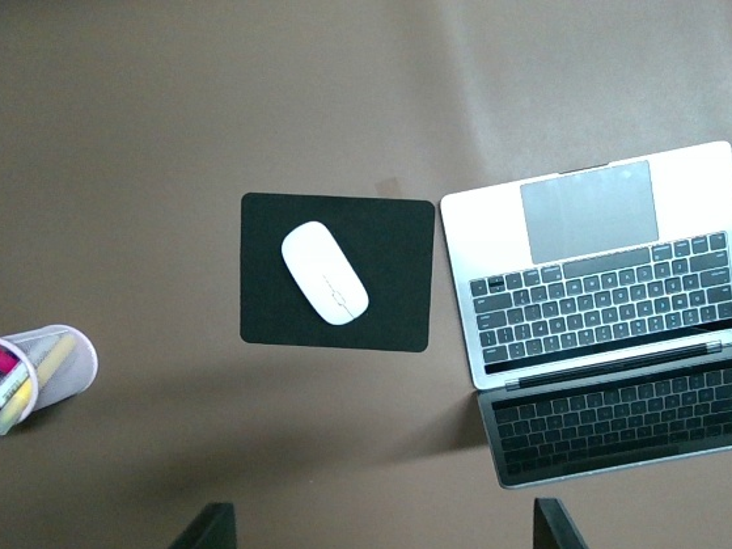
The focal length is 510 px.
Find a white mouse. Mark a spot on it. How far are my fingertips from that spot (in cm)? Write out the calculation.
Where the fingertips would meet: at (387, 512), depth: about 16.4 cm
White mouse: at (324, 274), depth: about 52.4 cm
Forward = object depth - fingertip depth = 52.4 - 16.4 = 36.0 cm
Right of the fingertips: about -8.8 cm
Down from the fingertips: about -10.9 cm
Straight-line distance = sqrt(forward^2 + right^2 + down^2) = sqrt(36.0^2 + (-8.8)^2 + (-10.9)^2) = 38.6 cm
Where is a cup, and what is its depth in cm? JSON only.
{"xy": [46, 363], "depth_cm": 49.4}
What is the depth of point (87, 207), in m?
0.54
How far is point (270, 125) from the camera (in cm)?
52.5
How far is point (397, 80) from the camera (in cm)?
51.6
